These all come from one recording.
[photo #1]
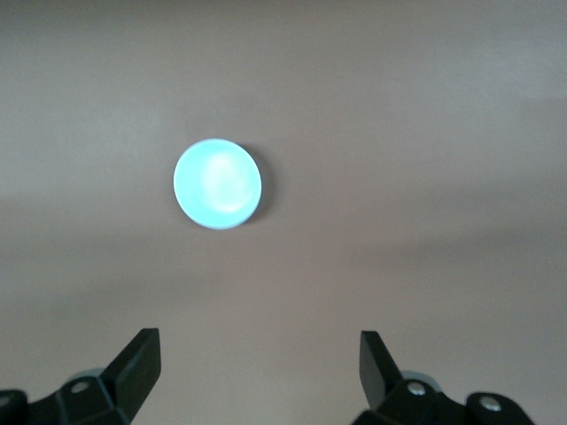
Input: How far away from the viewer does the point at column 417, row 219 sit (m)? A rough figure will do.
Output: 0.50 metres
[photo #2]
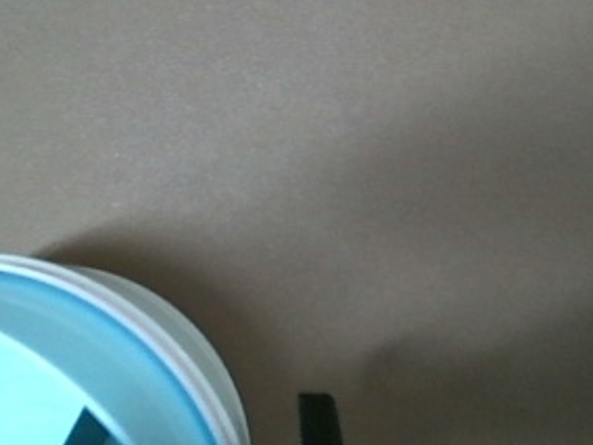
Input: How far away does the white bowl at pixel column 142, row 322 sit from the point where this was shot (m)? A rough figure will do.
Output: 0.18 metres
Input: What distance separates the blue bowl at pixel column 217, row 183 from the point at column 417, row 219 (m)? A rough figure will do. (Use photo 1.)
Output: 0.30 metres
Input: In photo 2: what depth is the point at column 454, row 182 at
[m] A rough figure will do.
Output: 0.20 metres
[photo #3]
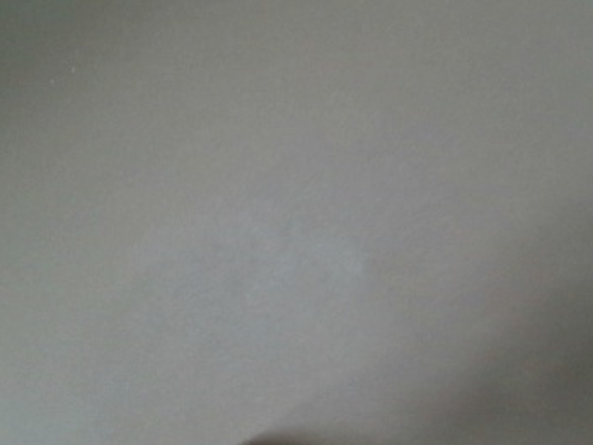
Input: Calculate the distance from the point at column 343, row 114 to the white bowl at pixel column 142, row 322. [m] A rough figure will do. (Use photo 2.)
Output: 0.07 metres
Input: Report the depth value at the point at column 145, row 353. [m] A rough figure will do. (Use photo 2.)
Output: 0.17 metres
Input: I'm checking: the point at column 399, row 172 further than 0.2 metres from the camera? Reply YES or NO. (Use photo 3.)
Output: YES
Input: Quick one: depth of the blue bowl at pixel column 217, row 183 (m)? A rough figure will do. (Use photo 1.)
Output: 0.50 metres
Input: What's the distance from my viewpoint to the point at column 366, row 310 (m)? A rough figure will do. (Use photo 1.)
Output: 0.53 metres
